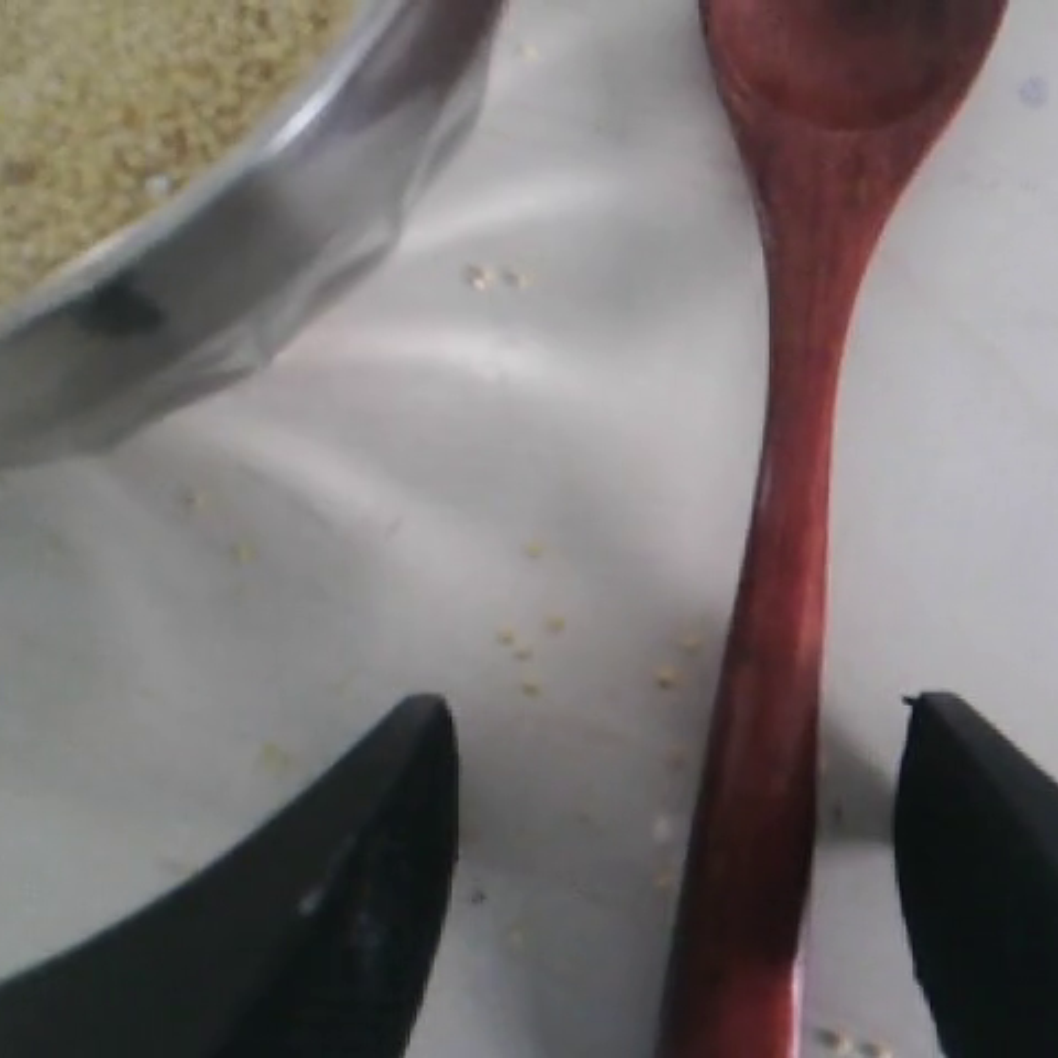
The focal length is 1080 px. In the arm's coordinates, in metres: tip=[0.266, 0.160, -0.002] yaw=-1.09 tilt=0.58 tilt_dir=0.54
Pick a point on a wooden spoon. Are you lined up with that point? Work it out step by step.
Wooden spoon: pixel (840, 89)
Where the gripper would land: (684, 768)
Gap right in the picture: about 0.021 m
Gap up in the picture: about 0.090 m
Picture right, in the arm's axes = (cos(yaw), sin(yaw)) = (cos(-1.09), sin(-1.09)) = (0.462, -0.887)
Picture up, in the arm's axes = (-sin(yaw), cos(yaw)) = (0.887, 0.462)
Move = gap right * picture right + gap up * picture up = 0.021 * (0.462, -0.887) + 0.090 * (0.887, 0.462) = (0.090, 0.023) m
Target = tip + move = (0.266, 0.160) + (0.090, 0.023) = (0.356, 0.183) m
Distance to move = sqrt(0.090^2 + 0.023^2) = 0.093 m
Lined up (within 0.02 m)? 0.093 >= 0.02, so no
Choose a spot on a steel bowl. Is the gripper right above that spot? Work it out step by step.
Steel bowl: pixel (186, 298)
Where the gripper would land: (684, 768)
Gap right in the picture: about -0.037 m
Gap up in the picture: about 0.036 m
Picture right, in the arm's axes = (cos(yaw), sin(yaw)) = (cos(-1.09), sin(-1.09)) = (0.462, -0.887)
Picture up, in the arm's axes = (-sin(yaw), cos(yaw)) = (0.887, 0.462)
Move = gap right * picture right + gap up * picture up = -0.037 * (0.462, -0.887) + 0.036 * (0.887, 0.462) = (0.015, 0.049) m
Target = tip + move = (0.266, 0.160) + (0.015, 0.049) = (0.281, 0.209) m
Distance to move = sqrt(0.015^2 + 0.049^2) = 0.051 m
Lined up (within 0.02 m)? 0.051 >= 0.02, so no
